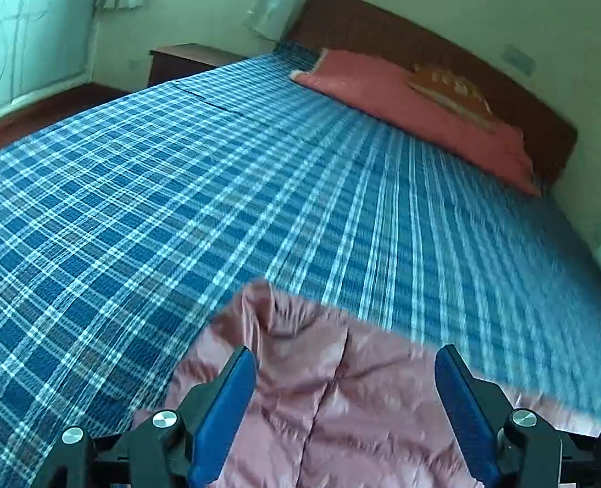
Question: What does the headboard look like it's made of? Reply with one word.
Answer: Wood

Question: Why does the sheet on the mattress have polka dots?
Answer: It doesn't; it's plaid.

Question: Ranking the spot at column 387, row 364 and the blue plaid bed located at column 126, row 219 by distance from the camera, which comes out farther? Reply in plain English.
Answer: The blue plaid bed located at column 126, row 219 is the farther one.

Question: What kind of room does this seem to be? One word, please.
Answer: Bedroom

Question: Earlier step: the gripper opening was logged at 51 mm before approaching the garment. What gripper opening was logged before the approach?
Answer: 51 mm

